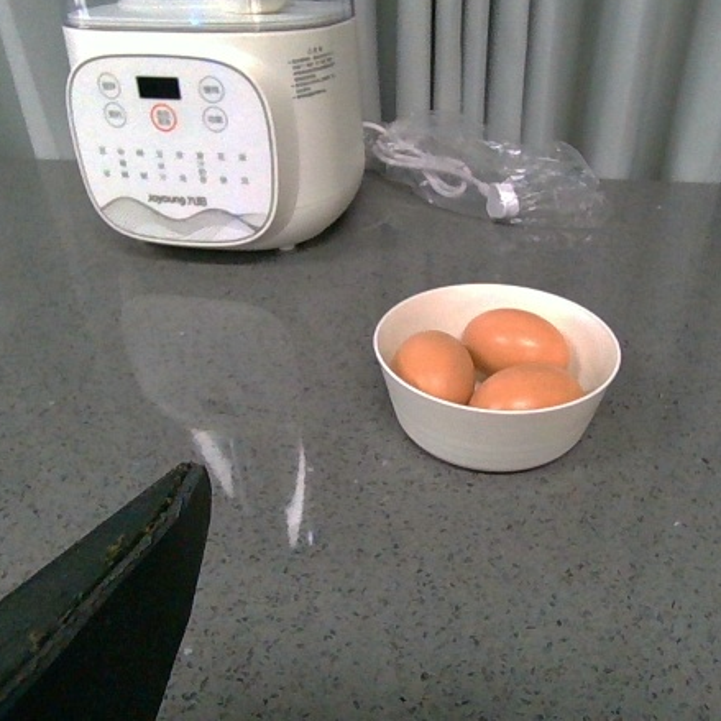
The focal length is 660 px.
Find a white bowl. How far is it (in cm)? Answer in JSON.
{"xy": [486, 440], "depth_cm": 28.2}
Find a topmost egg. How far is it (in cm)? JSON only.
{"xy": [501, 339], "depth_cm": 33.2}
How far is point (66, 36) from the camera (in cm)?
43.8
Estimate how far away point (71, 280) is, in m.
0.479
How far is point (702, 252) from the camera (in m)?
0.531
